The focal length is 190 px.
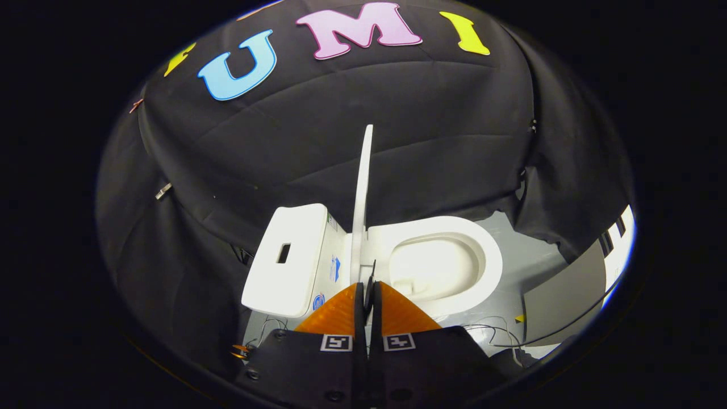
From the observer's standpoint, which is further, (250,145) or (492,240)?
(250,145)

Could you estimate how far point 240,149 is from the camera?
55.3cm

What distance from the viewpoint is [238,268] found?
3.175ft

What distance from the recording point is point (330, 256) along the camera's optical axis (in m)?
0.472

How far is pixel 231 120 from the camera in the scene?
0.454m

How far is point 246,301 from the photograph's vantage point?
12.38 inches

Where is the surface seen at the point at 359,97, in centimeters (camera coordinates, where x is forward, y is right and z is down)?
(49.0, -2.6, -42.2)

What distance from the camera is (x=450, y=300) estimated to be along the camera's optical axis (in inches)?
16.36

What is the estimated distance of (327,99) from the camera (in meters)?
0.482

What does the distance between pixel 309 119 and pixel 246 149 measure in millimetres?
279

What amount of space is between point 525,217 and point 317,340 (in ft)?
4.305

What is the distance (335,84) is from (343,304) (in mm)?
631

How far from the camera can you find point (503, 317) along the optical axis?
1.854 ft

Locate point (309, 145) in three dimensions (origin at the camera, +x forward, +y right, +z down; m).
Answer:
(0.600, -0.204, -0.272)

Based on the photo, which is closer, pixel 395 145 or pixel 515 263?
pixel 395 145

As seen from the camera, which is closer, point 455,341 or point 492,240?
point 455,341

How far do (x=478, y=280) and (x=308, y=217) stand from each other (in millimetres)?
531

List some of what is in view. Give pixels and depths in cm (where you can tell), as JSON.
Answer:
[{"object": "raised toilet lid", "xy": [363, 193]}, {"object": "black cloth wall", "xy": [318, 147], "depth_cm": 61.3}, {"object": "cistern", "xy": [287, 258], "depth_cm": 40.7}, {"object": "open seat", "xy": [443, 267], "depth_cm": 62.2}]
